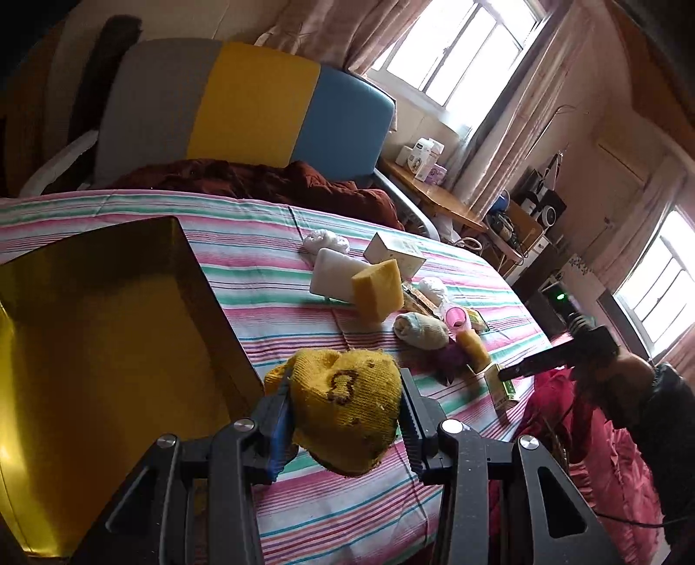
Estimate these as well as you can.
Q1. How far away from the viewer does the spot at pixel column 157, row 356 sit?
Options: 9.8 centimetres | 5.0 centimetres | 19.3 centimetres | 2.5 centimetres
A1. 19.3 centimetres

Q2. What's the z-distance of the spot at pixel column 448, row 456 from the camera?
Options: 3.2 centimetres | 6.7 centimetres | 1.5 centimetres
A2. 6.7 centimetres

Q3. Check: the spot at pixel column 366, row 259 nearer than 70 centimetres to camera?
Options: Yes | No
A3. Yes

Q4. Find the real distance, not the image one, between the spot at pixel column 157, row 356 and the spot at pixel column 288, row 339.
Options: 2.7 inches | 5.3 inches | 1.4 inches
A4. 5.3 inches

